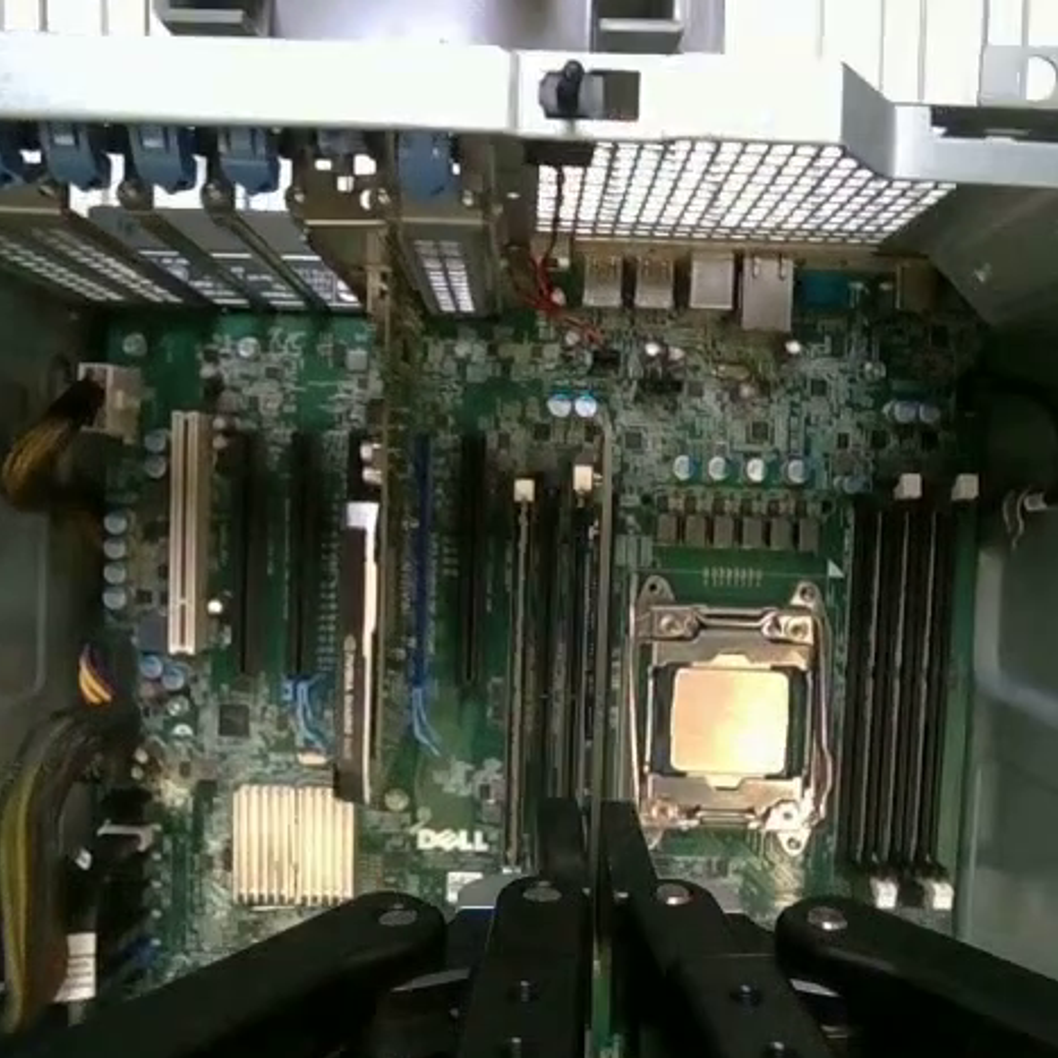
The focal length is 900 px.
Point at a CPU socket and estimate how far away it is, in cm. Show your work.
Pixel: (730, 692)
Opposite edges: (633, 714), (821, 714)
Size in the image = 821 - 633 = 188 px
Physical size ≈ 6.9 cm
Depth = focal length · physical size / size in the image = 900 · 6.9 / 188 = 33.0 cm
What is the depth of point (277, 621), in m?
0.330
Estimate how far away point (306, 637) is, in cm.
32.6
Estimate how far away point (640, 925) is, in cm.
10.2
